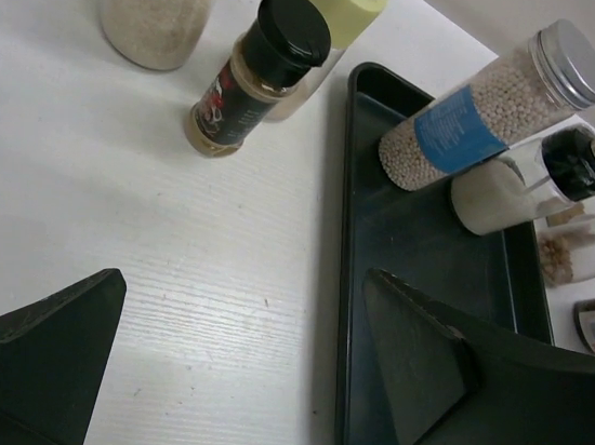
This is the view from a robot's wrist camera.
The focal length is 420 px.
**How much space is there between your fingertips and the black tray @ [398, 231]? Use cm. Number only.**
23.6

**How far across, left or right, is the round black cap @ [286, 42] from the jaws? Use cm.**
1.9 to the right

**Is the round black cap @ [286, 42] still farther away than 26 cm along the line the tool tip is pointing? Return a boolean.**
false

